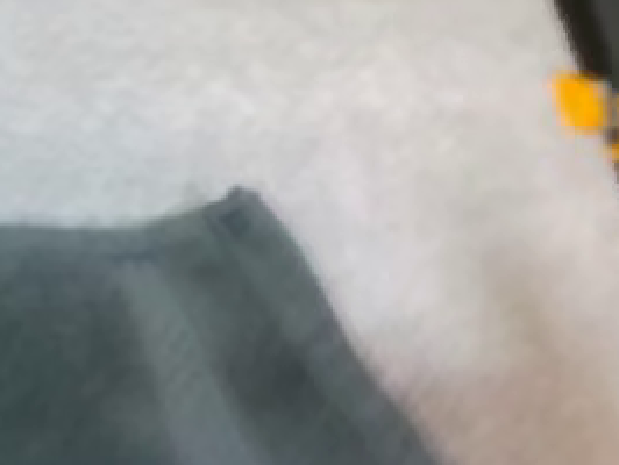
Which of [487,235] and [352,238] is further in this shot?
[487,235]

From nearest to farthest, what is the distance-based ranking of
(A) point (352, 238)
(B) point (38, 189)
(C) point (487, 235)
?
(B) point (38, 189), (A) point (352, 238), (C) point (487, 235)

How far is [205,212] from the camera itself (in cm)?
41.0

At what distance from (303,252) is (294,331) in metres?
0.035

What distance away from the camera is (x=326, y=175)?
46.4 centimetres

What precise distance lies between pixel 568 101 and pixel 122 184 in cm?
28.4

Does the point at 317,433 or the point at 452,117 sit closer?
the point at 317,433

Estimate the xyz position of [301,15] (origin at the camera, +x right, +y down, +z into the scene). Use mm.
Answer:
(-2, -73, 485)

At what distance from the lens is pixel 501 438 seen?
486 mm

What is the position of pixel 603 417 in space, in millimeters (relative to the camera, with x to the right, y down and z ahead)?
(115, 72, 544)

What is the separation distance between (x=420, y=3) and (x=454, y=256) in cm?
10.7

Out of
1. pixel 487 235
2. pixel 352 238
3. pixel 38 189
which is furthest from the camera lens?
pixel 487 235

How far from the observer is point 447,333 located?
0.485 m

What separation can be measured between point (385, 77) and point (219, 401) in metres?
0.186

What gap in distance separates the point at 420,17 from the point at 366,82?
2.31 inches

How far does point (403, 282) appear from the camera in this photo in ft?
1.563

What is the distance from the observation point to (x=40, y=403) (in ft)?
1.049

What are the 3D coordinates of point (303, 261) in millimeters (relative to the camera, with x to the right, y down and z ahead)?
(-2, 9, 428)

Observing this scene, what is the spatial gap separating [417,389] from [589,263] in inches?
6.03

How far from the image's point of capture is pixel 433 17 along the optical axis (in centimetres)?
55.5

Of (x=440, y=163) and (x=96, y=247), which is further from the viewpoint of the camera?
(x=440, y=163)

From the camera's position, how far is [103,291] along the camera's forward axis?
363 mm

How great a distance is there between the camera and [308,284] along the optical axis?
1.386 feet
